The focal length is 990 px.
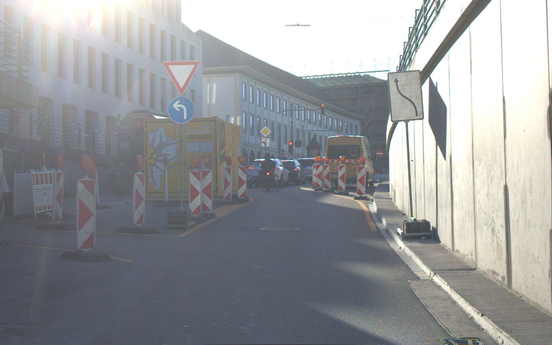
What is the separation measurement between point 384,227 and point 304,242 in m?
3.81

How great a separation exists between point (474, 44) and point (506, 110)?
2.23 m

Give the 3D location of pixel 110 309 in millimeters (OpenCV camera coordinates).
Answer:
(-1622, 1388, 9779)

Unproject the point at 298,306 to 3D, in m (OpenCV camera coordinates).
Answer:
(0.25, 1.40, 10.11)

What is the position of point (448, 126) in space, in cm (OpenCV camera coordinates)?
(278, -66, 1568)

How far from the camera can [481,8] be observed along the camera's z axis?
1190 cm

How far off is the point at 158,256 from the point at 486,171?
5375 mm

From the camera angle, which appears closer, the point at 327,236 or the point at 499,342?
the point at 499,342

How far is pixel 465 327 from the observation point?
8971mm

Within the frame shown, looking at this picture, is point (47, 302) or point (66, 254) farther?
point (66, 254)

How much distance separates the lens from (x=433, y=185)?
18.3 m

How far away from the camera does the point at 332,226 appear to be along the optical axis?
21.3 m

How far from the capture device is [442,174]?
669 inches

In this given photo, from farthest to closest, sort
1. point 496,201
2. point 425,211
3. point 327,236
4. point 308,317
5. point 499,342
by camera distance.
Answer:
1. point 425,211
2. point 327,236
3. point 496,201
4. point 308,317
5. point 499,342

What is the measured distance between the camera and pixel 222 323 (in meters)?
8.98

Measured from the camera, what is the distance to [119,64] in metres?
64.7

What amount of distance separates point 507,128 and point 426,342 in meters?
3.43

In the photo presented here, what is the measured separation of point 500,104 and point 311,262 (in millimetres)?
4392

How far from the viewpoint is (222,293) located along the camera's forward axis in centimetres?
1106

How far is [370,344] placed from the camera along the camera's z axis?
26.7 ft

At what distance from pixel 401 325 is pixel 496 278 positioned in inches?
117

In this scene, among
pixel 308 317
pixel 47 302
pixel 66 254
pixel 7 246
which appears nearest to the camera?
pixel 308 317

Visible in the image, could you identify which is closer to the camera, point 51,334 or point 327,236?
point 51,334
